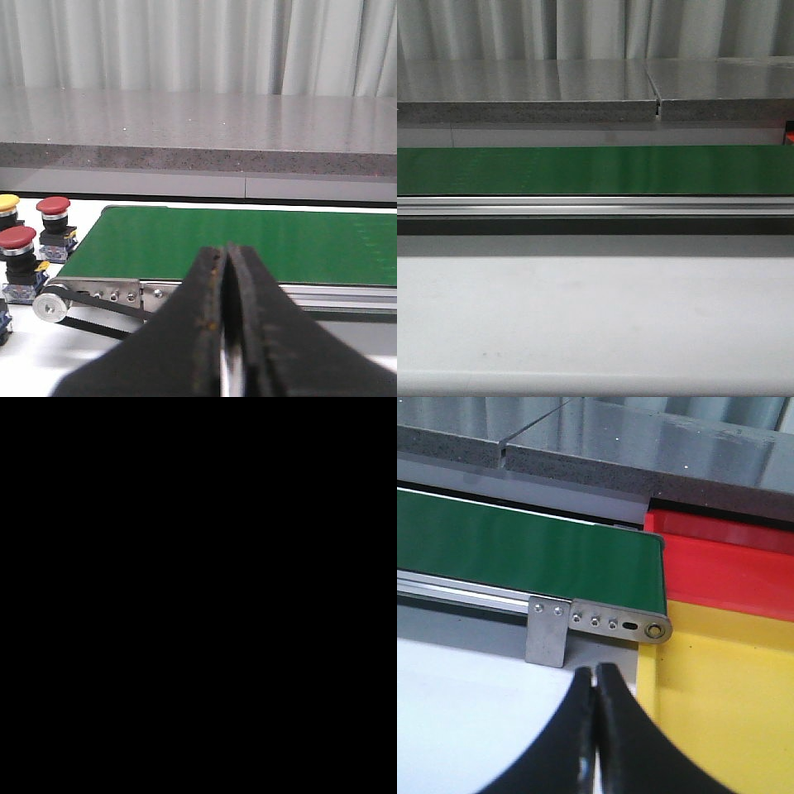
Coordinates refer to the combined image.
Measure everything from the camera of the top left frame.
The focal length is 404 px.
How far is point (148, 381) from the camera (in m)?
0.056
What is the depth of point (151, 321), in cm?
7.6
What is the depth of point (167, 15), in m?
1.149
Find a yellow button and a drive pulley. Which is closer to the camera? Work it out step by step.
Yellow button: pixel (1, 202), depth ≈ 47.9 cm
Drive pulley: pixel (50, 307), depth ≈ 32.9 cm
Compare the depths: 32.9 < 47.9
Answer: drive pulley
